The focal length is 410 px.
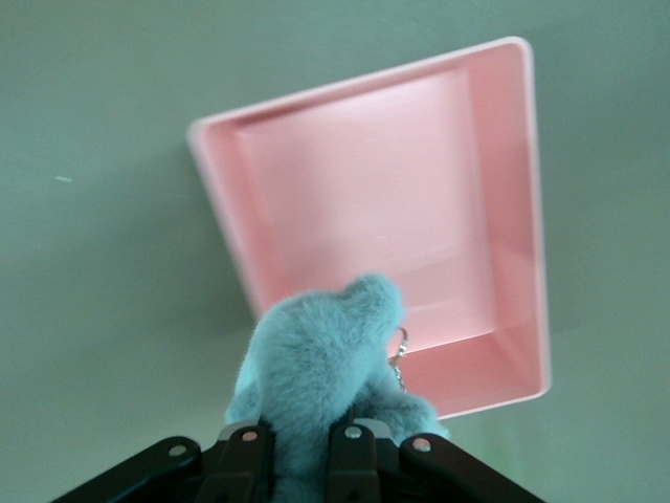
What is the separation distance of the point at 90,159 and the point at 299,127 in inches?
7.80

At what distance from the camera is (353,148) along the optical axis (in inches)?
15.13

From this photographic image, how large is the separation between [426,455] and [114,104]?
0.39 meters

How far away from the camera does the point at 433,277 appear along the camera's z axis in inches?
17.42

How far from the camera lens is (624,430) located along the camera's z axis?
0.55 meters

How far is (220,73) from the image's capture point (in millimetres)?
353

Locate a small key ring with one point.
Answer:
[400,356]

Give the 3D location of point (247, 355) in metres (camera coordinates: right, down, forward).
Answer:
(-0.031, 0.035, 0.138)

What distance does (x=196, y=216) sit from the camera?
1.317ft

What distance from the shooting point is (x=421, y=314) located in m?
0.46

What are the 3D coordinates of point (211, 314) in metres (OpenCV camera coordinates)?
(-0.138, 0.068, 0.445)

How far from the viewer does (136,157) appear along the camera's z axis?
377 millimetres

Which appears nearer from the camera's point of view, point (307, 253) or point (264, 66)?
point (264, 66)

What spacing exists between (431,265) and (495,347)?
0.12 m

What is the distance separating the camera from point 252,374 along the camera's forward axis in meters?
0.13

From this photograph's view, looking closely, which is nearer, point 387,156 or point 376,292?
point 376,292

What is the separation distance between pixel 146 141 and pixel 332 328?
12.64 inches

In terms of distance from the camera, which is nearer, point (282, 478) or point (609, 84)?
point (282, 478)
